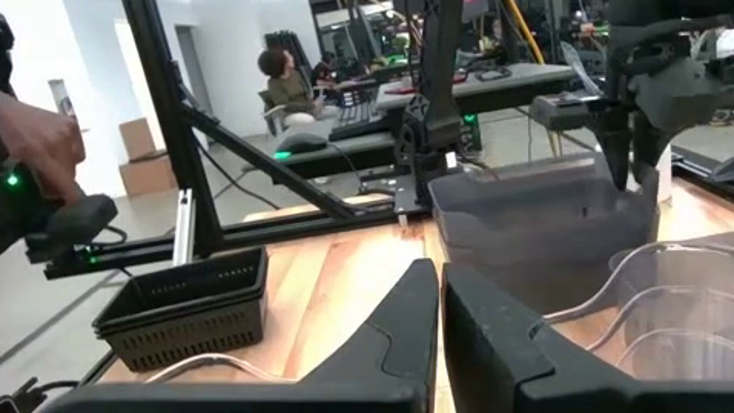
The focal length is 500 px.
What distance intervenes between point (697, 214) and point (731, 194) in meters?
0.065

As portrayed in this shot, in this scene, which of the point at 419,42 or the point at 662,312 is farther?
the point at 419,42

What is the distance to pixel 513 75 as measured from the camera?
1.040m

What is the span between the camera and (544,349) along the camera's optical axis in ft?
0.215

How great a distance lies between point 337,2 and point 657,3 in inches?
177.68

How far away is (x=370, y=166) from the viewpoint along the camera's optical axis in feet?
3.456

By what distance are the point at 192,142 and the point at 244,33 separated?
431.1 centimetres

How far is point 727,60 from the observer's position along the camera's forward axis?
0.369 m

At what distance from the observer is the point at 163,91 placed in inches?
28.37

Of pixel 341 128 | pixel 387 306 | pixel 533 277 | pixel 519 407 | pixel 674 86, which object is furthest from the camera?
pixel 341 128

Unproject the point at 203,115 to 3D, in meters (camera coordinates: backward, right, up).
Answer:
(-0.741, -0.238, 0.133)

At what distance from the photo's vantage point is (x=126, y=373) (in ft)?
1.665

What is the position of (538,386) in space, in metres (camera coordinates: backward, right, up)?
(-0.057, 0.020, -0.021)

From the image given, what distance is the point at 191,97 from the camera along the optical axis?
74.4 centimetres

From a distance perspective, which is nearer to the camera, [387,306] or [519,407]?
[519,407]

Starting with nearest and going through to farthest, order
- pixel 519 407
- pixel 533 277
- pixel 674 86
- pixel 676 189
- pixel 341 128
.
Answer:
pixel 519 407, pixel 674 86, pixel 533 277, pixel 676 189, pixel 341 128

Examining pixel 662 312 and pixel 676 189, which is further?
pixel 676 189

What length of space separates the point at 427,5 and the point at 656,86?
1.065 feet

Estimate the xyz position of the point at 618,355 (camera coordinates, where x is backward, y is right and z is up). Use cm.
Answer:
(-37.3, 19.3, -11.4)

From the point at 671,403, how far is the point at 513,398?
28mm

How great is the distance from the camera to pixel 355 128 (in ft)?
3.624

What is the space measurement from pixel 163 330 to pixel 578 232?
0.405 metres

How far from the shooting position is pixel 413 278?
0.093 metres
